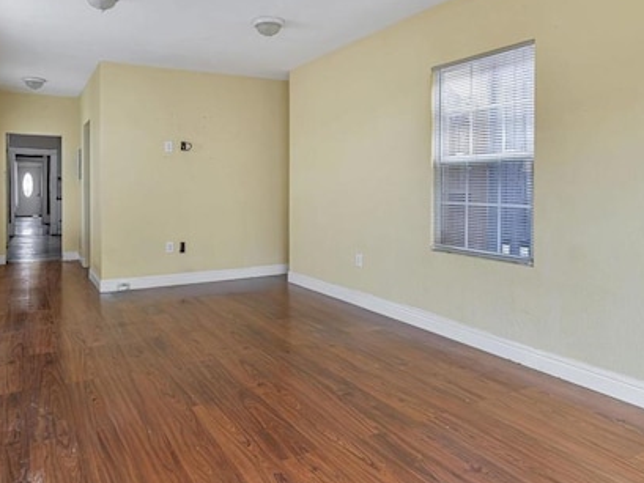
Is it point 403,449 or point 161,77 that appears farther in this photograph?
point 161,77

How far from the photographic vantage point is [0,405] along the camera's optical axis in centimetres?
235

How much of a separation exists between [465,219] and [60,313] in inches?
134

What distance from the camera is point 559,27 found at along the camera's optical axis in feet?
9.42

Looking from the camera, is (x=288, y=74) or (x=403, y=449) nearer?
(x=403, y=449)

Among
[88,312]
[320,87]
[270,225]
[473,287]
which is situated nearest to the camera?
[473,287]

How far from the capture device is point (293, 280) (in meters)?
5.55

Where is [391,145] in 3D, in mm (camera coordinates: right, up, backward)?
(562, 806, -4109)

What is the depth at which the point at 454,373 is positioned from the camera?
303 centimetres

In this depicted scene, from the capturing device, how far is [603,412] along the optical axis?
2593 mm

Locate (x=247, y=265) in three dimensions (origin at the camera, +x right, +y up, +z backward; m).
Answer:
(-0.91, -0.28, -5.88)

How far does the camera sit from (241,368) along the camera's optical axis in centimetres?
298

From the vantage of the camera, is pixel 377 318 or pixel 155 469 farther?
pixel 377 318

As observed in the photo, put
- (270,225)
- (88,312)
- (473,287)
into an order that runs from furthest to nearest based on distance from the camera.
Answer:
1. (270,225)
2. (88,312)
3. (473,287)

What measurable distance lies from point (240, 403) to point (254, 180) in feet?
12.2

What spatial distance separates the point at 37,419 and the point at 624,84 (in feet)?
11.0

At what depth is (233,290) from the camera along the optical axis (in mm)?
5149

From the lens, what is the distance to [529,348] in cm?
317

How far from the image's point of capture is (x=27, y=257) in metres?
7.20

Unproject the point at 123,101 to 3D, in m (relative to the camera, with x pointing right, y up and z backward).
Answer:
(-2.10, 1.48, -4.89)

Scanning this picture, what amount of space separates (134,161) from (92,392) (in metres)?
3.08

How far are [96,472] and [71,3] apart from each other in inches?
121

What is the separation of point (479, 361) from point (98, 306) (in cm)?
326
